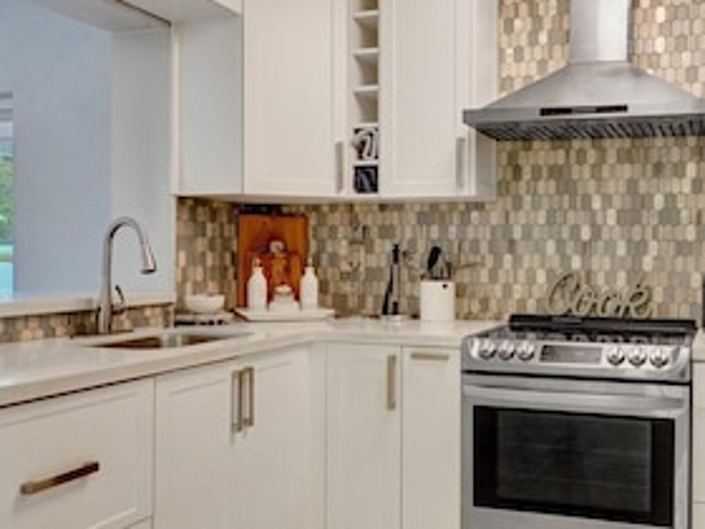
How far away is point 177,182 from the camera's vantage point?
9.99 ft

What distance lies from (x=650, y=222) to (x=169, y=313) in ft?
6.37

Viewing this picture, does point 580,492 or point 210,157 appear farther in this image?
point 210,157

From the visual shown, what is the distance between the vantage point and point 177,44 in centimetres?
305

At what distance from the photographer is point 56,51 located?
3985mm

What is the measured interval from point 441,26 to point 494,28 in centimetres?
28

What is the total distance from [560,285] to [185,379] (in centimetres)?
153

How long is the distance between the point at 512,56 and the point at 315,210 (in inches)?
45.2

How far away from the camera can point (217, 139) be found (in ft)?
9.78

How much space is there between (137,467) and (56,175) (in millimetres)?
2348

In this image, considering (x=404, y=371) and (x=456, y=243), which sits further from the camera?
(x=456, y=243)

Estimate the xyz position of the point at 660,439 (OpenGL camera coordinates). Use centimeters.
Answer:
(98, -55, -223)

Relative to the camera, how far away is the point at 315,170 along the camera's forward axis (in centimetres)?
309

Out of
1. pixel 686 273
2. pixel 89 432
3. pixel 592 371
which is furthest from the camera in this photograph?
pixel 686 273

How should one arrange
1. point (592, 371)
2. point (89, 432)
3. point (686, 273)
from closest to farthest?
point (89, 432), point (592, 371), point (686, 273)

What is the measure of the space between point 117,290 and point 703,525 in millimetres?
2128

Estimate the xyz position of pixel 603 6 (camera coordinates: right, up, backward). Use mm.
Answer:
(950, 978, -2649)

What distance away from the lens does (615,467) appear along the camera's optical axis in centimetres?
231

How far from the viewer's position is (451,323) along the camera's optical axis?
303 cm

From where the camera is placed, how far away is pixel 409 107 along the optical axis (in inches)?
116

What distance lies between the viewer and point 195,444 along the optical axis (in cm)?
228

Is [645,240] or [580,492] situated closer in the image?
[580,492]

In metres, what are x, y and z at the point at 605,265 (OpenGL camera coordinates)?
(1.04, 0.00, -2.90)
